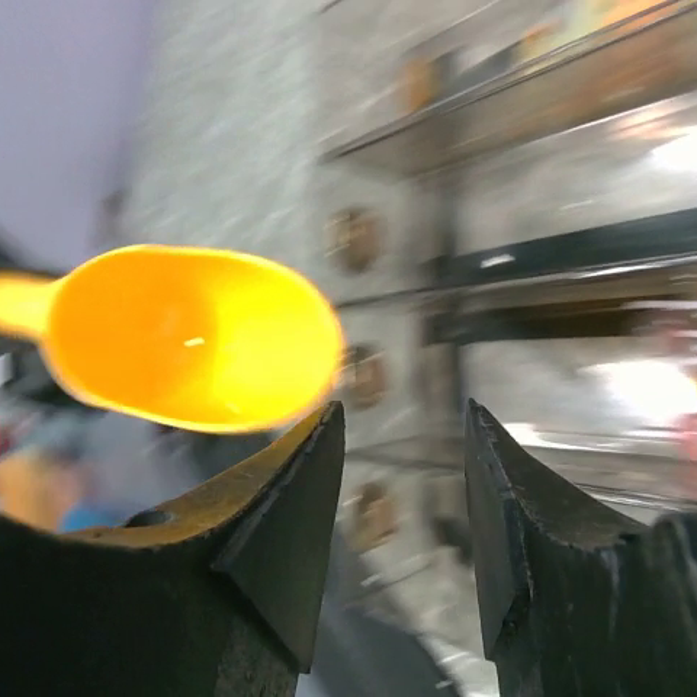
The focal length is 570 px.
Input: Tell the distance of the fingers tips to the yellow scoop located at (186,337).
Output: 0.104 m
